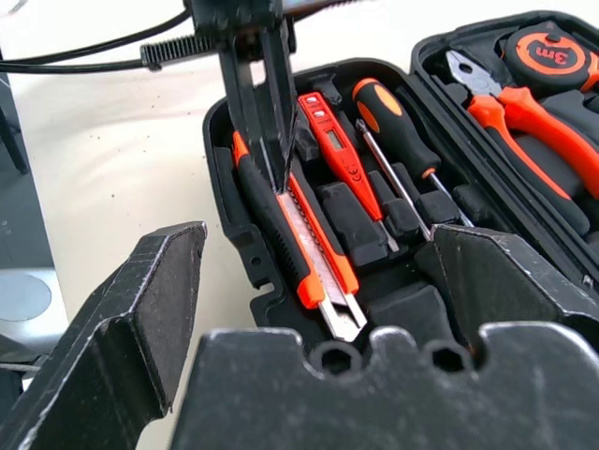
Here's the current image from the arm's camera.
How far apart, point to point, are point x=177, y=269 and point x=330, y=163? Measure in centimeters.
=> That's roughly 15.9 cm.
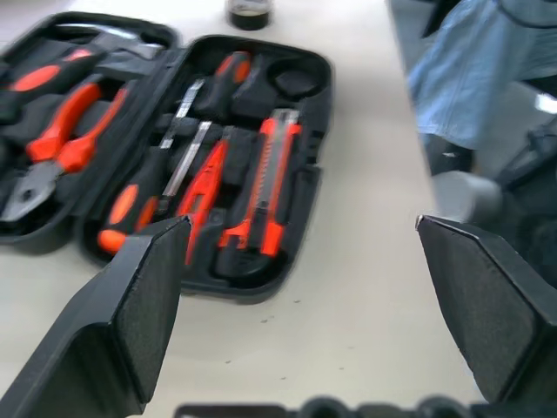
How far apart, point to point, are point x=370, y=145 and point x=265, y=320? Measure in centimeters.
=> That's roughly 17.6 cm.
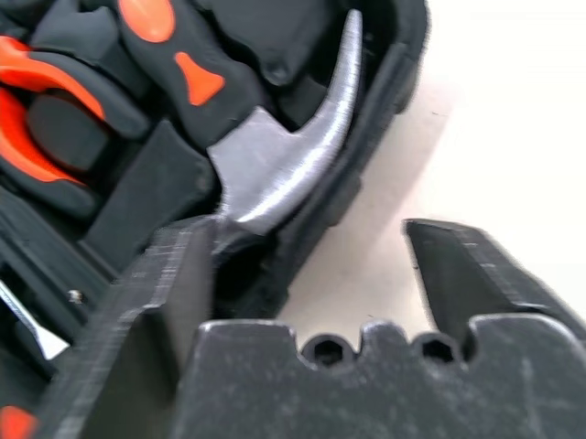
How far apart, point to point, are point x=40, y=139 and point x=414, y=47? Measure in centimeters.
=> That's roughly 14.5 cm.
